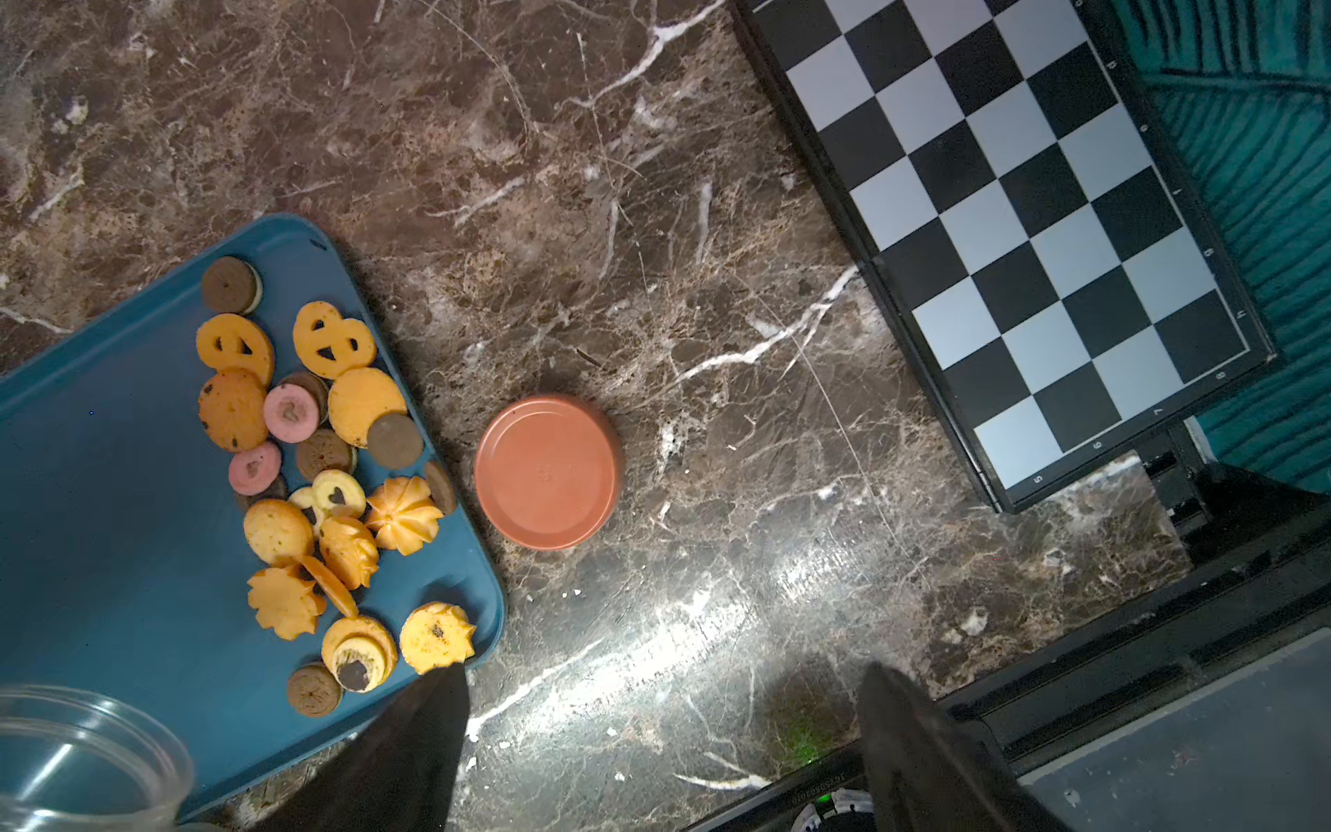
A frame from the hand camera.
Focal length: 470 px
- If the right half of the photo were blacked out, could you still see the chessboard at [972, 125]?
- No
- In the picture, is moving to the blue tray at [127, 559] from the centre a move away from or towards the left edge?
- Towards
